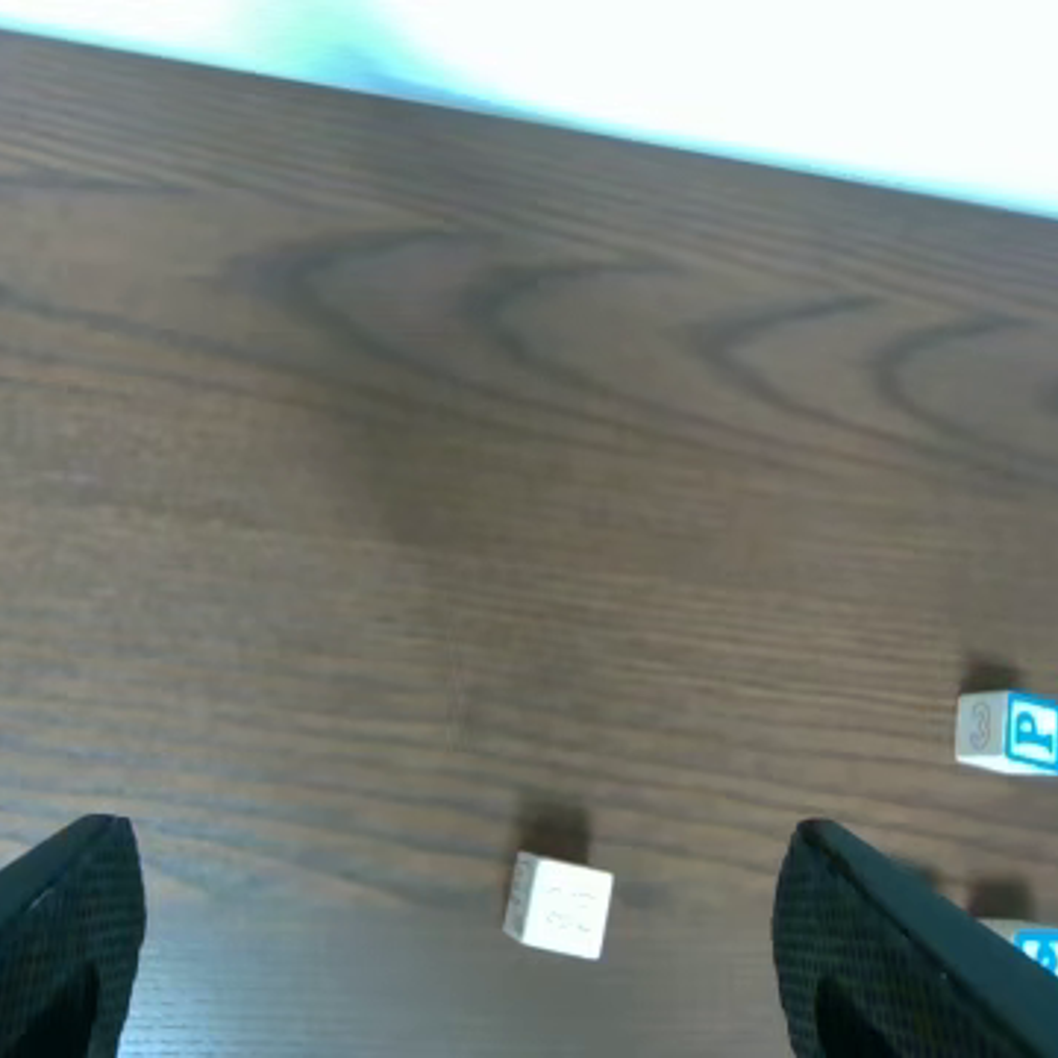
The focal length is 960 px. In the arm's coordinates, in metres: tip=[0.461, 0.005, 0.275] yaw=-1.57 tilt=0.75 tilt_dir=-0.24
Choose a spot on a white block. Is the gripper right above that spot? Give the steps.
White block: at (556, 891)
Where the gripper would land: (280, 808)
Offset right in the picture ≈ 0.099 m
Offset up in the picture ≈ -0.028 m
Picture right, in the arm's axes = (cos(yaw), sin(yaw)) = (cos(-1.57), sin(-1.57)) = (0.001, -1.000)
Picture up, in the arm's axes = (-sin(yaw), cos(yaw)) = (1.000, 0.001)
Move = offset right × picture right + offset up × picture up = 0.099 × (0.001, -1.000) + (-0.028) × (1.000, 0.001) = (-0.028, -0.099) m
Goal = tip + move = (0.461, 0.005) + (-0.028, -0.099) = (0.433, -0.094) m
Distance to move = √((-0.028)² + (-0.099)²) = 0.103 m
Lined up (within 0.02 m)? 0.103 ≥ 0.02, so no
